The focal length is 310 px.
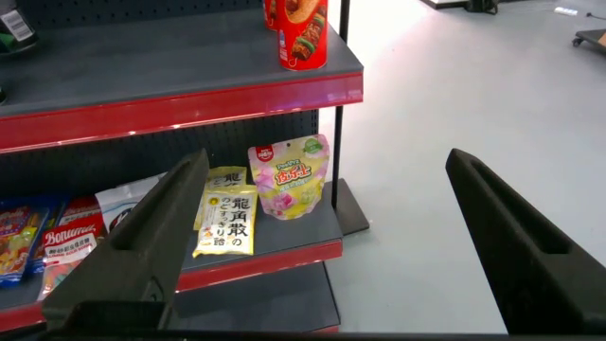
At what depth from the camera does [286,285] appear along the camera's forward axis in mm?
1071

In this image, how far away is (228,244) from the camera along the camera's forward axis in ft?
2.262

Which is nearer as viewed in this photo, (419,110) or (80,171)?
(80,171)

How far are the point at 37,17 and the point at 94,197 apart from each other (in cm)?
42.5

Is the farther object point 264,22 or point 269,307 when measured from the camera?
point 269,307

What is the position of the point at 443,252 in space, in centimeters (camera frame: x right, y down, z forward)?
(57.7, 33.9, 129.8)

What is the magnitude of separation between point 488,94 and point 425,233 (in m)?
1.316

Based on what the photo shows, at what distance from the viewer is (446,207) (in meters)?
1.457

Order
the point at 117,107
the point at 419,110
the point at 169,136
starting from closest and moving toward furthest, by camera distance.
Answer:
the point at 117,107 < the point at 169,136 < the point at 419,110

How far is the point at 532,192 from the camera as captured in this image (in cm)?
156.1

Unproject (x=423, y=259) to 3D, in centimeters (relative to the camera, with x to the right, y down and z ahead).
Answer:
(48.5, 35.9, 127.3)

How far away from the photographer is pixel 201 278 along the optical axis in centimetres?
68.4

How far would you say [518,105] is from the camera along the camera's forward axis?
2.055 m

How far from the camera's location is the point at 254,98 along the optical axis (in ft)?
1.301

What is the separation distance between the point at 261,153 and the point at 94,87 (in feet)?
1.038

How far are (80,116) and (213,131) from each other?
1.415 feet

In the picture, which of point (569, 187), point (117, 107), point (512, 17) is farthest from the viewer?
point (512, 17)

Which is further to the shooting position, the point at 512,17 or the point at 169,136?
the point at 512,17

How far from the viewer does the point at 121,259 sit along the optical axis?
0.077m

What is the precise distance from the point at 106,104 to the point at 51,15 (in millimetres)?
346

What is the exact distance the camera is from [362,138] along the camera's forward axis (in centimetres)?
175.7

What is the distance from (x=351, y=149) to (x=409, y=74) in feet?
3.042

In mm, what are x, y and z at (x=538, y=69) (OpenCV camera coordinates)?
(1770, -765, 2377)
